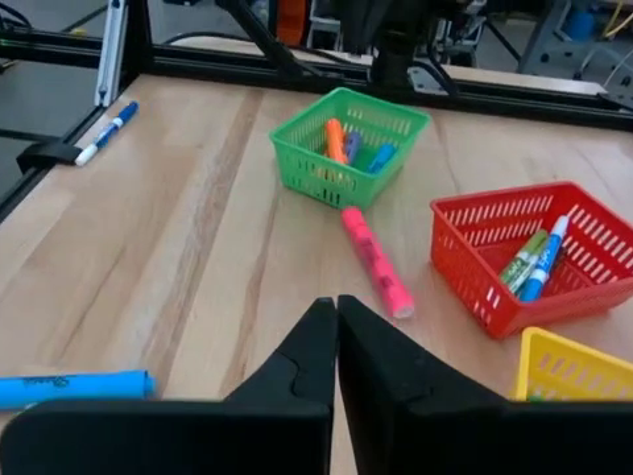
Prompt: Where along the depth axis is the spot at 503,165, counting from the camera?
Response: Approx. 51.3 cm

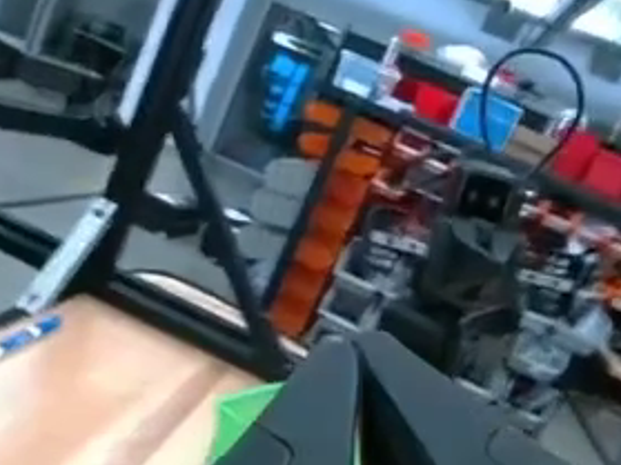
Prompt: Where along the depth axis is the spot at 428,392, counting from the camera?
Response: Approx. 8.2 cm

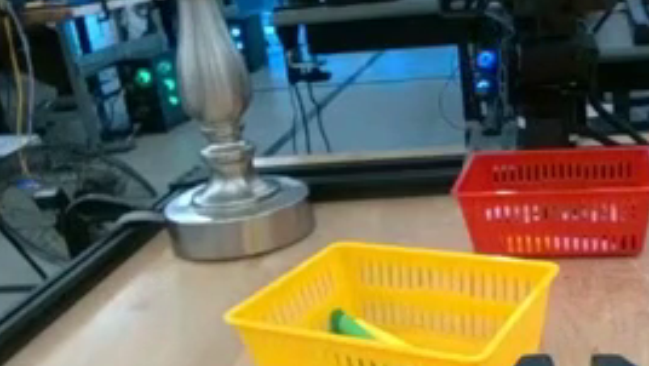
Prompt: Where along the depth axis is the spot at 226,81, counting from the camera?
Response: Approx. 68.1 cm

